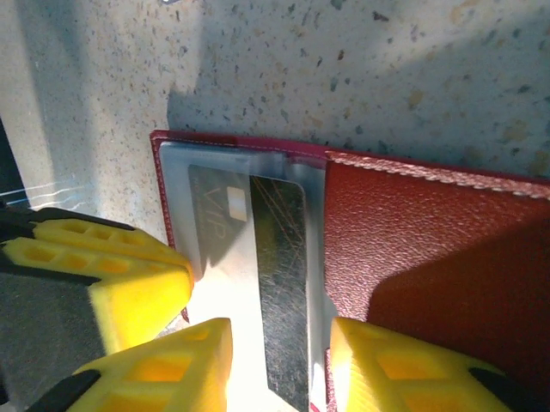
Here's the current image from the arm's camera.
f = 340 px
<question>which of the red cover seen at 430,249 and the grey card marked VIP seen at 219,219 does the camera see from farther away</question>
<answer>the grey card marked VIP</answer>
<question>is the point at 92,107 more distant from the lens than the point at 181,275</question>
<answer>yes</answer>
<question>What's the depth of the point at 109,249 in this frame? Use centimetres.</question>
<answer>approximately 13.1 centimeters</answer>
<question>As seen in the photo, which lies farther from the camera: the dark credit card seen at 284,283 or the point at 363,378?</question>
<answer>the dark credit card seen at 284,283</answer>
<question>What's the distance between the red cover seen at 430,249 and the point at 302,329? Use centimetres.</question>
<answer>approximately 5.0 centimeters</answer>
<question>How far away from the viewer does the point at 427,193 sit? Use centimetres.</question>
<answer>approximately 7.1 centimeters</answer>
